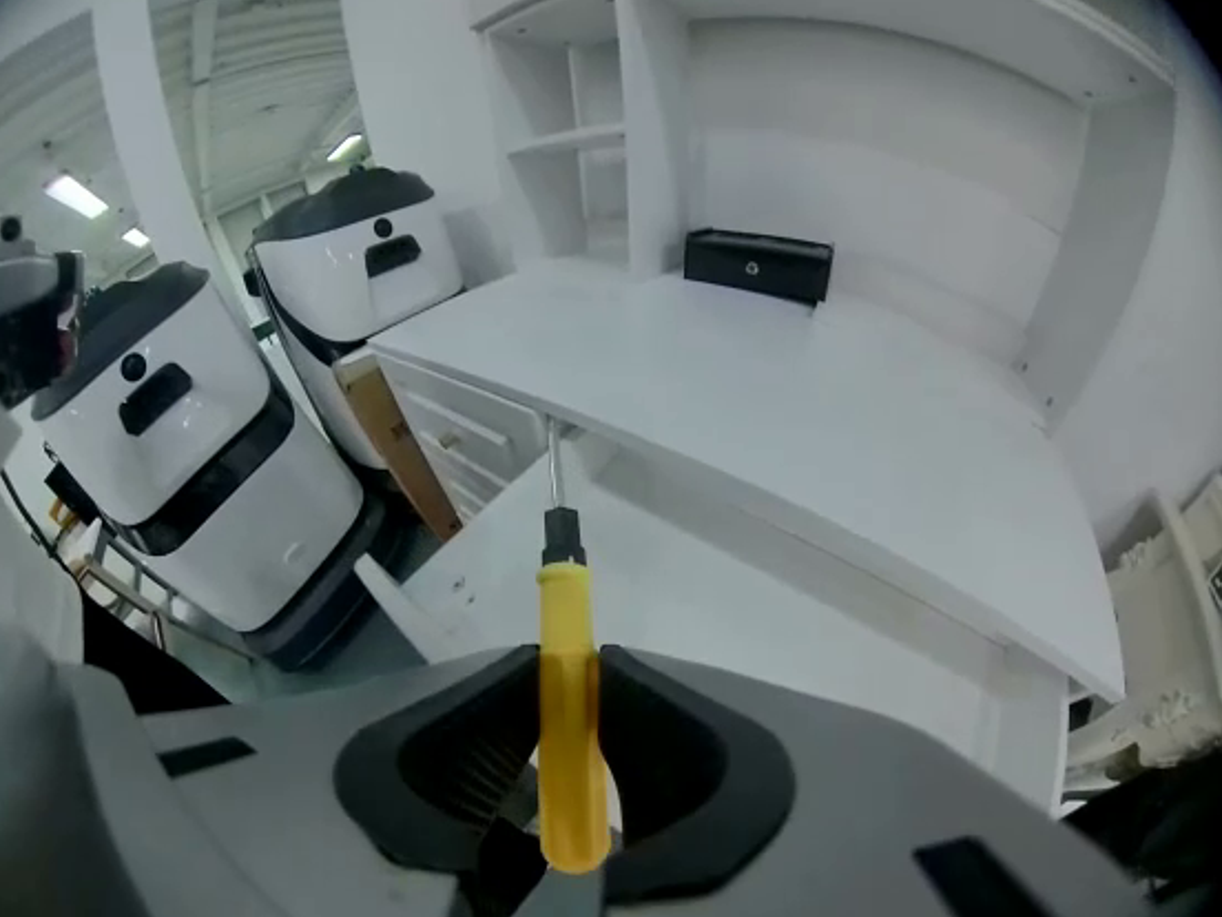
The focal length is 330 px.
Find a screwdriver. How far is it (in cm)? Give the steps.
Position in the image: (567, 694)
Opposite edges: (539, 647), (594, 645)
Apparent span = sqrt((594 - 539)**2 + (647 - 645)**2) = 55 px
Real span ~ 1.8 cm
Depth = focal length * real span / apparent span = 330 * 1.8 / 55 = 10.8 cm
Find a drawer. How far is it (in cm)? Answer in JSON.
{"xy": [749, 594], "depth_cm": 27.5}
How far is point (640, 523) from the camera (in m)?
0.336
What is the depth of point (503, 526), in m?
0.289
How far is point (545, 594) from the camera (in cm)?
11.0
